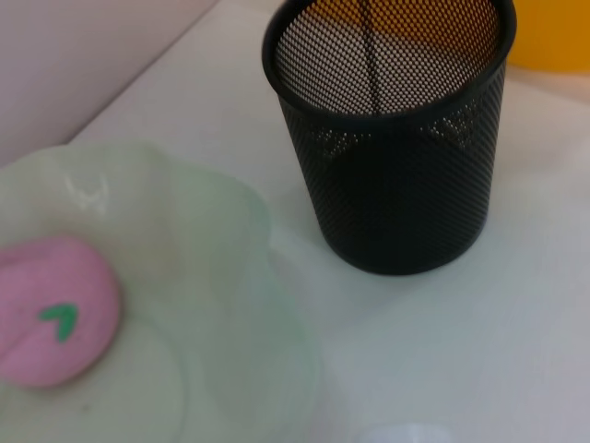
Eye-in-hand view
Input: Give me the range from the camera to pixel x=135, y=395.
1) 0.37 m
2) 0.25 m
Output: 2)
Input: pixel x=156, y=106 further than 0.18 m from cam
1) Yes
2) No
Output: 1)
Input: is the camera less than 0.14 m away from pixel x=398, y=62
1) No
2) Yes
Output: 1)
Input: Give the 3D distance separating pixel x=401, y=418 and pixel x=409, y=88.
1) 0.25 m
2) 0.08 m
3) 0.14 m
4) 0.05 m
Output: 3)
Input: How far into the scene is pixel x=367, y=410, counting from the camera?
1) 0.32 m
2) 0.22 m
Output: 2)
